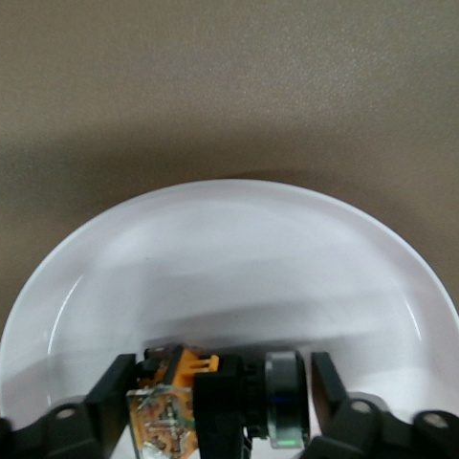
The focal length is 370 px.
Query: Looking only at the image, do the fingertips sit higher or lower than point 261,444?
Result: higher
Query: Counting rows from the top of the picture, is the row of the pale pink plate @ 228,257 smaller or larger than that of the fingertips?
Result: smaller
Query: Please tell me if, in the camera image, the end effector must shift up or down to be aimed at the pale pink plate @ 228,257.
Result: up
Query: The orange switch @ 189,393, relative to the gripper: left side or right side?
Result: left
